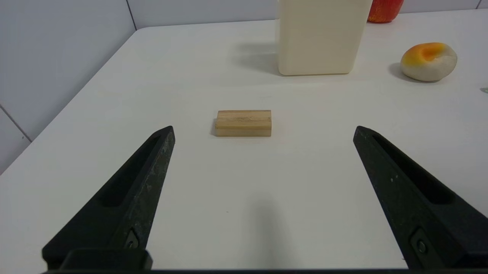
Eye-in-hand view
Find any block. Give the pixel, then the depth in meters. [243, 123], 0.27m
Point to the box, then give the depth in meters. [320, 38], 0.33m
